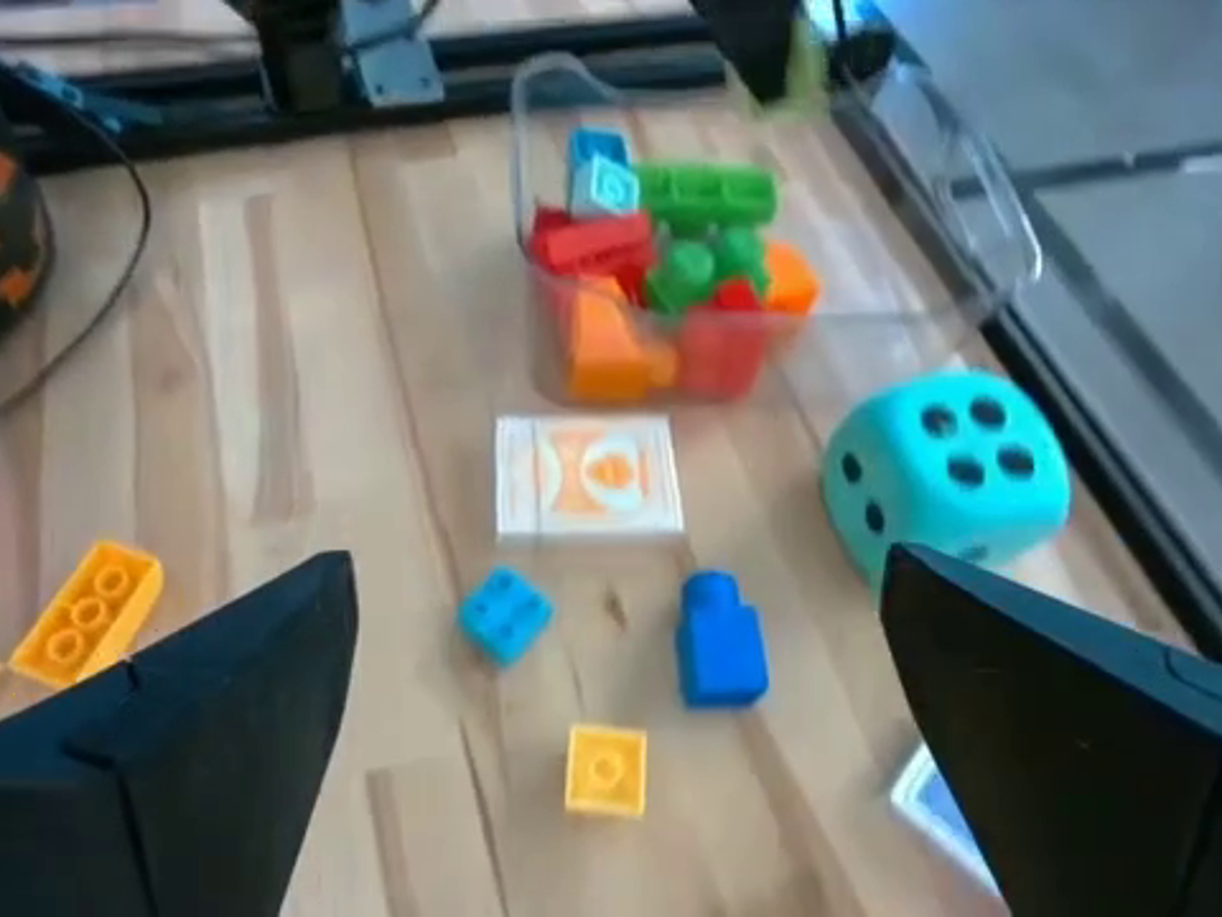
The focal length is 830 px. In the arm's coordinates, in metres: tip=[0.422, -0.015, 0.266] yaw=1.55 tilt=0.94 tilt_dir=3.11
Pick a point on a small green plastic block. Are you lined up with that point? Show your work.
Small green plastic block: at (681, 281)
Spot straight below the gripper: (575, 867)
Offset right in the image ≈ 0.053 m
Offset up in the image ≈ 0.260 m
Image right, in the arm's axes = (cos(yaw), sin(yaw)) = (cos(1.55), sin(1.55)) = (0.021, 1.000)
Image up, in the arm's axes = (-sin(yaw), cos(yaw)) = (-1.000, 0.021)
Move = offset right × image right + offset up × image up = 0.053 × (0.021, 1.000) + 0.260 × (-1.000, 0.021) = (-0.259, 0.058) m
Target = tip + move = (0.422, -0.015) + (-0.259, 0.058) = (0.163, 0.043) m
Distance to move = √((-0.259)² + 0.058²) = 0.265 m
Lined up (within 0.02 m)? 0.265 ≥ 0.02, so no
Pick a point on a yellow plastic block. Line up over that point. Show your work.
Yellow plastic block: at (82, 638)
Spot straight below the gripper: (575, 867)
Offset right in the image ≈ -0.214 m
Offset up in the image ≈ 0.084 m
Image right, in the arm's axes = (cos(yaw), sin(yaw)) = (cos(1.55), sin(1.55)) = (0.021, 1.000)
Image up, in the arm's axes = (-sin(yaw), cos(yaw)) = (-1.000, 0.021)
Move = offset right × image right + offset up × image up = -0.214 × (0.021, 1.000) + 0.084 × (-1.000, 0.021) = (-0.088, -0.212) m
Target = tip + move = (0.422, -0.015) + (-0.088, -0.212) = (0.334, -0.227) m
Distance to move = √((-0.088)² + (-0.212)²) = 0.230 m
Lined up already (within 0.02 m)? 0.230 ≥ 0.02, so no
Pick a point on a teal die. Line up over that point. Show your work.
Teal die: at (948, 467)
Spot straight below the gripper: (575, 867)
Offset right in the image ≈ 0.165 m
Offset up in the image ≈ 0.153 m
Image right, in the arm's axes = (cos(yaw), sin(yaw)) = (cos(1.55), sin(1.55)) = (0.021, 1.000)
Image up, in the arm's axes = (-sin(yaw), cos(yaw)) = (-1.000, 0.021)
Move = offset right × image right + offset up × image up = 0.165 × (0.021, 1.000) + 0.153 × (-1.000, 0.021) = (-0.150, 0.168) m
Target = tip + move = (0.422, -0.015) + (-0.150, 0.168) = (0.272, 0.153) m
Distance to move = √((-0.150)² + 0.168²) = 0.225 m
Lined up already (within 0.02 m)? 0.225 ≥ 0.02, so no
